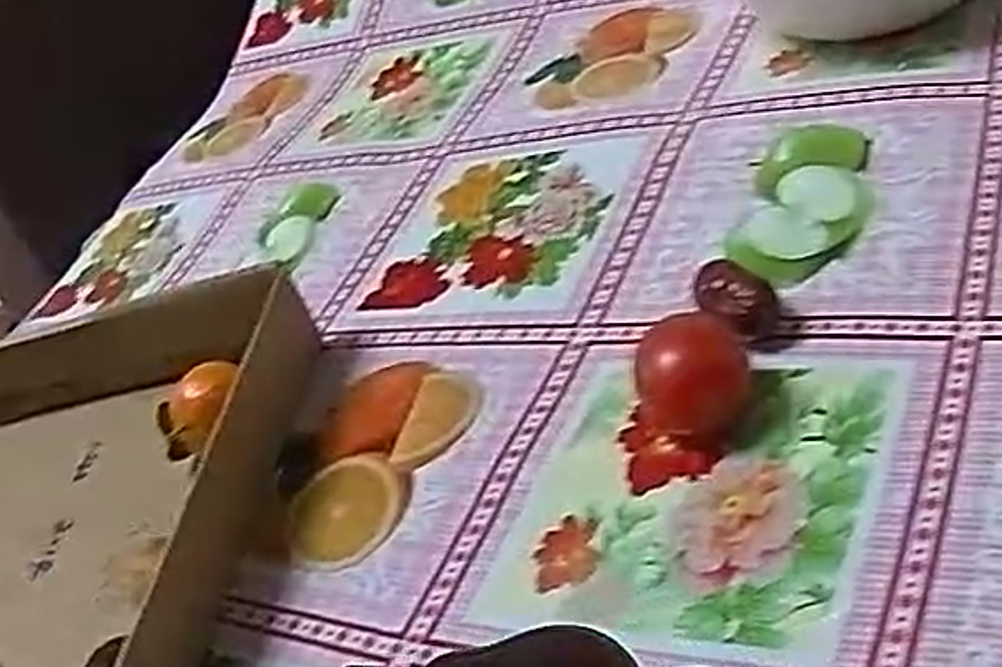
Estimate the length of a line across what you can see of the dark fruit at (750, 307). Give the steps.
Real span ≈ 3.2 cm
Opposite edges: (697, 272), (791, 335)
Apparent span = √((791 - 697)² + (335 - 272)²) = 113 px
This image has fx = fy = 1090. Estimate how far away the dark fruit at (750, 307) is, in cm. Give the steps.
Distance from the camera = focal length × real span / apparent span = 1090 × 3.2 / 113 = 30.9 cm
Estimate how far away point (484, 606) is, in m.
0.278
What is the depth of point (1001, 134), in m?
0.327
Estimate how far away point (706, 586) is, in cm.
25.3
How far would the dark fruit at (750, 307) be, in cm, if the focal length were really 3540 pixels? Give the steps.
Distance from the camera = focal length × real span / apparent span = 3540 × 3.2 / 113 = 100.2 cm
